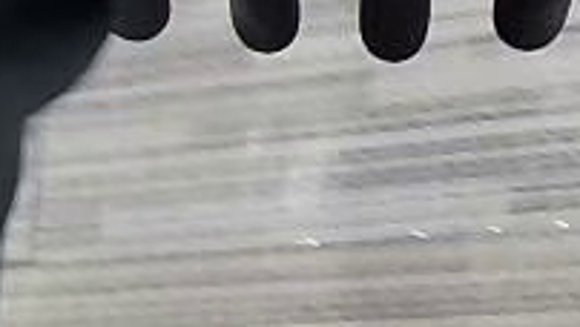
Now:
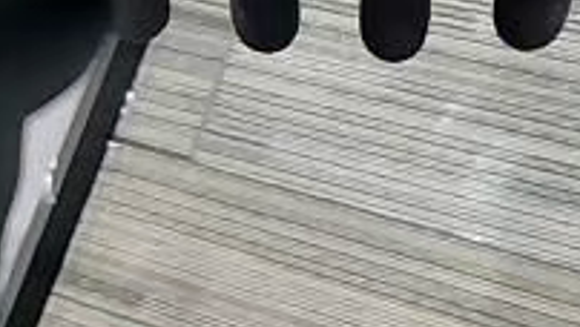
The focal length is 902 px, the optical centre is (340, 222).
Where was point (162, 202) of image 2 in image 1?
[14, 311]
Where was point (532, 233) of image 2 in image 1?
[357, 221]
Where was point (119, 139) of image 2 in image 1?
out of view
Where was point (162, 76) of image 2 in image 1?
out of view
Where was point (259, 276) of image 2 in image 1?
out of view
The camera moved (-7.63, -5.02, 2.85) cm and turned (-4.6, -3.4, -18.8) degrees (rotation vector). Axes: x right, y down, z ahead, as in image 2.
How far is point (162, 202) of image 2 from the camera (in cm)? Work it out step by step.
In image 1: (14, 311)
Lens distortion: small
Corrected for the turn = (14, 311) rotated by (4.6, 3.4, 18.8) degrees = (73, 140)
Shift in x = 73 − 162 = -89 px
Pixels from centre = 73 − 340 = -267 px
Depth = (focal length × move right − pixels from centre × move ahead) ÷ shift = (902 × (-7.63) − (-267) × 2.85) ÷ (-89) = (-6882.26 − (-760.95)) ÷ (-89) = -6121.31 ÷ (-89) = 68.8 cm
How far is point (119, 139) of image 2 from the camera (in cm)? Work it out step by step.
In image 1: out of view, so can't triangulate
Depth ≈ 71.8 cm
